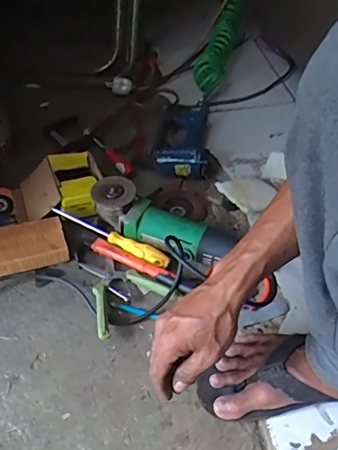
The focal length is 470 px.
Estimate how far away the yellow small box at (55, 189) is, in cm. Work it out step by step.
Edges: (19, 184), (94, 184)
True size across the line of sight: about 13.5 cm
Size in pixels = 94 - 19 = 75 px
Depth = focal length * true size / size in pixels = 470 * 13.5 / 75 = 84.6 cm
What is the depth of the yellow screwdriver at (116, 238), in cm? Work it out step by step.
Edges: (52, 210), (169, 263)
True size across the line of sight: about 21.4 cm
Size in pixels = sqrt((169 - 52)^2 + (263 - 210)^2) = 128 px
Depth = focal length * true size / size in pixels = 470 * 21.4 / 128 = 78.6 cm
